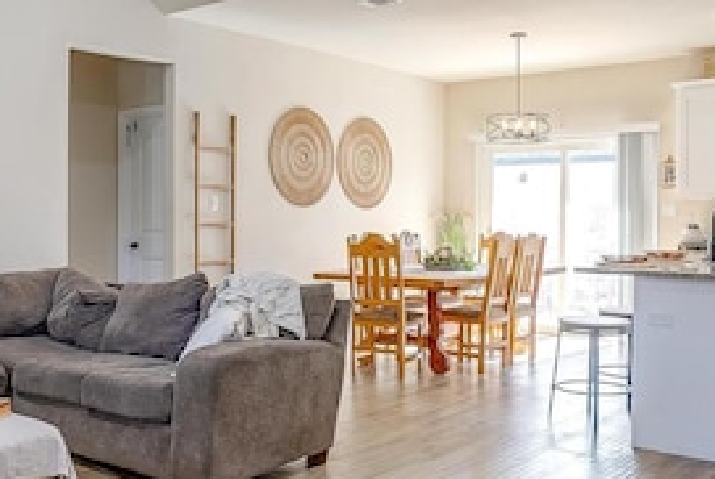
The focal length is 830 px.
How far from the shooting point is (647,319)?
180 inches

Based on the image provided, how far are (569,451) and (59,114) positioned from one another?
3.90m

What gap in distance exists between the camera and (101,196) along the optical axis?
7498mm

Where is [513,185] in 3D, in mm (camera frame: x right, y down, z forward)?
(1696, -606, 9418)

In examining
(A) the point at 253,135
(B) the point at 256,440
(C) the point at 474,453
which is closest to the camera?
(B) the point at 256,440

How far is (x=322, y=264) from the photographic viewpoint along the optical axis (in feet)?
26.1

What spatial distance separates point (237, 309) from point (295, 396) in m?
0.50

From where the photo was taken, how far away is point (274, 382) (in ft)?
12.1

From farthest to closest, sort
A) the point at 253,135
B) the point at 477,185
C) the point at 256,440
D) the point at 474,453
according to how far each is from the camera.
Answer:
the point at 477,185 > the point at 253,135 > the point at 474,453 > the point at 256,440

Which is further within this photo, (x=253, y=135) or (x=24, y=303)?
(x=253, y=135)

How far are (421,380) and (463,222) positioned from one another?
3655 mm

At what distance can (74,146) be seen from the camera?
7.29 meters

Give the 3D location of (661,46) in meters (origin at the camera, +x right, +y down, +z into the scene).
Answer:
(2.69, -1.74, 7.74)

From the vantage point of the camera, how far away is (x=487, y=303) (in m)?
6.47

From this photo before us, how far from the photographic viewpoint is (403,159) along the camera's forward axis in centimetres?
908

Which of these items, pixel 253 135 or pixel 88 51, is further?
pixel 253 135

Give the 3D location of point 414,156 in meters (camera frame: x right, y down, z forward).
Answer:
(0.59, -0.92, 9.23)

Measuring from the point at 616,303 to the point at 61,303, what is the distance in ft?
19.0

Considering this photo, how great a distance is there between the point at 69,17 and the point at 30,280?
194cm

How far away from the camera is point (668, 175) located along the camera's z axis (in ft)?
27.0

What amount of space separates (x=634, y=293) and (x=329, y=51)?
4.22 metres

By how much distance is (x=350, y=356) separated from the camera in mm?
6632
